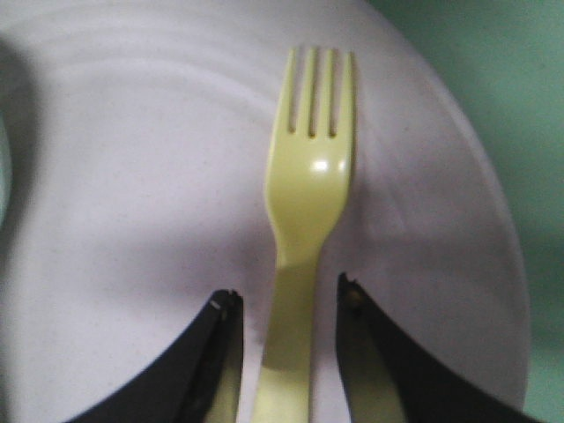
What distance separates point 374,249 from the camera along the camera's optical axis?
0.440ft

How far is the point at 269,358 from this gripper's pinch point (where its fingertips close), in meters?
0.025

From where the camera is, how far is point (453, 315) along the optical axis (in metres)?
0.127

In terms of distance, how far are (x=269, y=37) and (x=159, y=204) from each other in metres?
0.062

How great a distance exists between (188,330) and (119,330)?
66 millimetres

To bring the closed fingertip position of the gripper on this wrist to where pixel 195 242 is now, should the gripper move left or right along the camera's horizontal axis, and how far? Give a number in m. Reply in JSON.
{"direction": "left", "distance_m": 0.030}

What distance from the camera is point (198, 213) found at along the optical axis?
0.138 m

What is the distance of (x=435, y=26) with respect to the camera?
12.7cm

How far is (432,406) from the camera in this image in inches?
2.48

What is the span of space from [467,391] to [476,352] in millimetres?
64

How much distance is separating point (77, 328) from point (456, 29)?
15.0cm

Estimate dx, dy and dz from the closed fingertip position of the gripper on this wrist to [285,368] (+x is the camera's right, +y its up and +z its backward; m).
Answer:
(-0.001, -0.019, -0.017)

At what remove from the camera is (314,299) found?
0.135 metres

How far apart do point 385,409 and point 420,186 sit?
0.254 ft

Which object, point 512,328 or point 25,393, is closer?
point 512,328

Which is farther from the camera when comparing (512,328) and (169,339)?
(169,339)

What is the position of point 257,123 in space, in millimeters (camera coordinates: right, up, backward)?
(-7, 24, -133)

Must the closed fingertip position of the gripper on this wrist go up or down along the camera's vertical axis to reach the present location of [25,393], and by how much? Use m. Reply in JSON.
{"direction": "down", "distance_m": 0.034}

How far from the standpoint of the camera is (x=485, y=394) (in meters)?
0.067

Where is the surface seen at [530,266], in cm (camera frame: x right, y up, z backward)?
(7.6, -2.0, -13.4)

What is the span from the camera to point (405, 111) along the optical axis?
130 millimetres

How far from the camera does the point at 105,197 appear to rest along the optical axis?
0.139 meters

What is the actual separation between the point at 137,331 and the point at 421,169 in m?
0.105

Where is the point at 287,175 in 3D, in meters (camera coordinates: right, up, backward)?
(0.002, 0.007, -0.127)
